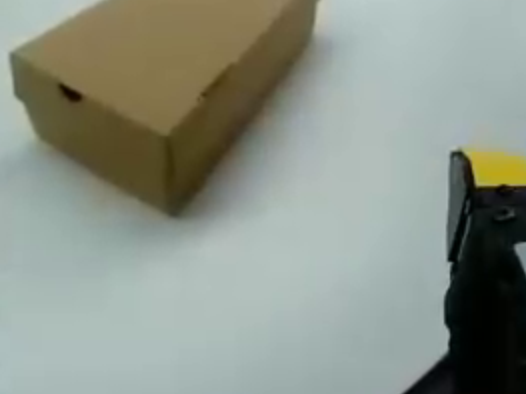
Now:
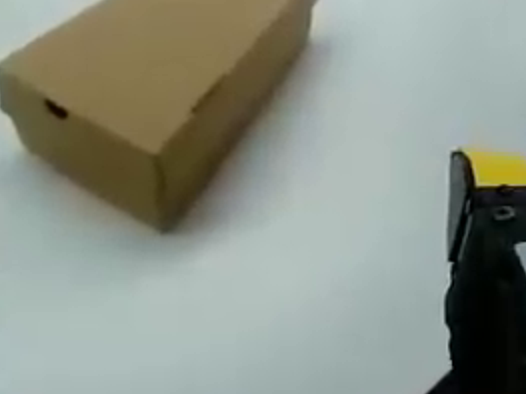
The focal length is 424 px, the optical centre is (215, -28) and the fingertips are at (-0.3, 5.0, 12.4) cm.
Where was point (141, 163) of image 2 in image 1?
[151, 144]
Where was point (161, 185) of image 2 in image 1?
[170, 167]
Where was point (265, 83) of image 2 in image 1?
[269, 76]
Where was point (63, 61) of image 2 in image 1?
[74, 51]
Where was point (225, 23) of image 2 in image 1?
[231, 16]
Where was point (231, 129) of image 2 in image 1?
[235, 120]
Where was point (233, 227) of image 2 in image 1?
[237, 214]
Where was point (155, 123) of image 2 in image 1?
[165, 107]
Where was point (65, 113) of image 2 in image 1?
[78, 96]
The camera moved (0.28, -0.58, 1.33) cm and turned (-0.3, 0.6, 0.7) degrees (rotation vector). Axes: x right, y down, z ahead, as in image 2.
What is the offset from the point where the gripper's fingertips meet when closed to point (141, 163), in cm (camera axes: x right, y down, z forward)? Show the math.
Match in image 1: (151, 144)
Lens distortion: too large to triangulate
Depth by eye ≈ 22.1 cm
Right of the camera ≈ -4.2 cm
Down from the camera ≈ 10.8 cm
From the fingertips = (right, down, depth) − fingertips = (-4.2, 10.8, 22.1) − (-0.3, 5.0, 12.4) = (-3.9, 5.8, 9.7) cm
Between the fingers? no
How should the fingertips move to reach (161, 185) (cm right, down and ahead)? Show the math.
Match in image 1: (170, 167)
Lens distortion: too large to triangulate
Depth by eye ≈ 22.5 cm
Right of the camera ≈ -3.2 cm
Down from the camera ≈ 12.5 cm
From the fingertips = (right, down, depth) − fingertips = (-3.2, 12.5, 22.5) − (-0.3, 5.0, 12.4) = (-2.9, 7.5, 10.1) cm
Between the fingers? no
